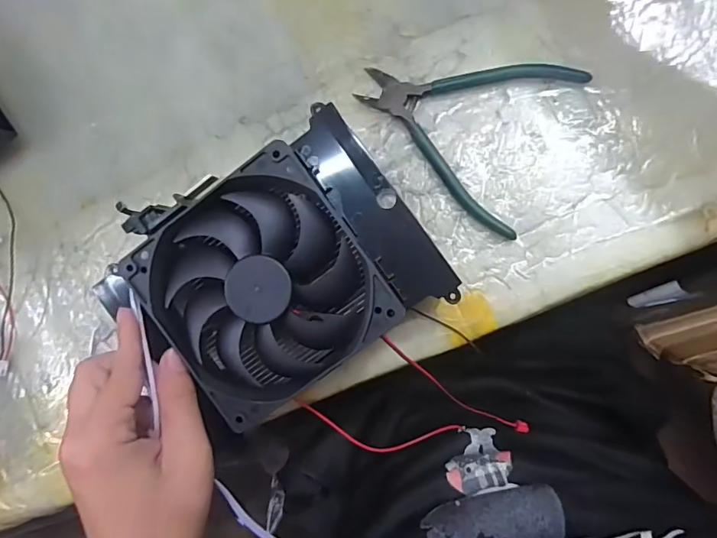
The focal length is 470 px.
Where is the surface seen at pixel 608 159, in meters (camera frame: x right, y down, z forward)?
(0.166, -0.073, 0.310)

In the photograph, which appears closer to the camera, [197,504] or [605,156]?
[197,504]

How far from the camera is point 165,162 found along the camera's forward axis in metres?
0.36

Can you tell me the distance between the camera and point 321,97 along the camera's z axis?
34.3 centimetres

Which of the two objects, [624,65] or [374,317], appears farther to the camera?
[624,65]

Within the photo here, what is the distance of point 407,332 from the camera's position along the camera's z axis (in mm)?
331

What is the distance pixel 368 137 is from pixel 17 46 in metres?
0.30

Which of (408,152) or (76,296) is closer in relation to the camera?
(408,152)

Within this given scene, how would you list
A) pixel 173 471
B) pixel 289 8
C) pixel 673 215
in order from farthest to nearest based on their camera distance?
1. pixel 289 8
2. pixel 673 215
3. pixel 173 471

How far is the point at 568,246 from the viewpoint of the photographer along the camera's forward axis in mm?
313

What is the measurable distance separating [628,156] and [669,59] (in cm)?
6.6

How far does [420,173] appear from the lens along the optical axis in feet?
1.09

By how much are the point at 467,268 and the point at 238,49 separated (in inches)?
9.24

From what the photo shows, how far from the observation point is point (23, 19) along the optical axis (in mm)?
379

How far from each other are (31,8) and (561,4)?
406 millimetres

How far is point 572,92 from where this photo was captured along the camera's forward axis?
1.025 ft

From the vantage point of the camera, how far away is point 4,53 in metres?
0.38

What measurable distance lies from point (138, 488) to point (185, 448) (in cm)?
2.8

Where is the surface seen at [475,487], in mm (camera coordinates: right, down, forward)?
(78, 146, 311)

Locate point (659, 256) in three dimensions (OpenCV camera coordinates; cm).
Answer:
(19.8, -0.8, 30.6)

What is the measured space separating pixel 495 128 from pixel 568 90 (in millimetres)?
52

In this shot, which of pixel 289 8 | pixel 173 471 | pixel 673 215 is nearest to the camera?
pixel 173 471

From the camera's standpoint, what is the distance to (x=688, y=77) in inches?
11.83
